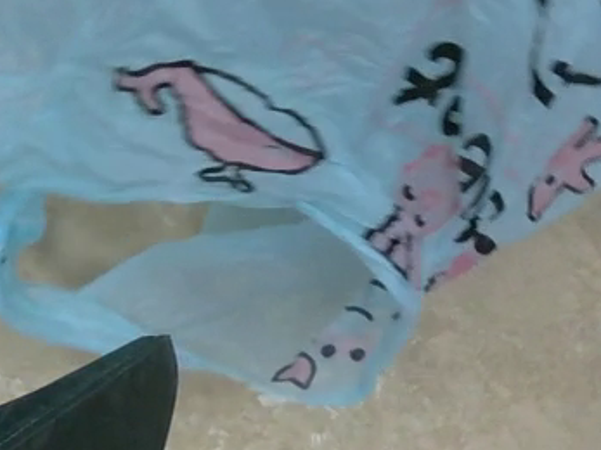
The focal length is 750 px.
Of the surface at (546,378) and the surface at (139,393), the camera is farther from the surface at (546,378).
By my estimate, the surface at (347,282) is 37.7 centimeters from the camera.
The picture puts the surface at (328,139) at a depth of 23.8 centimeters.
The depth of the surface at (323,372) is 35.4 centimeters.
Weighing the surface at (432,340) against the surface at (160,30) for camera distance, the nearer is the surface at (160,30).
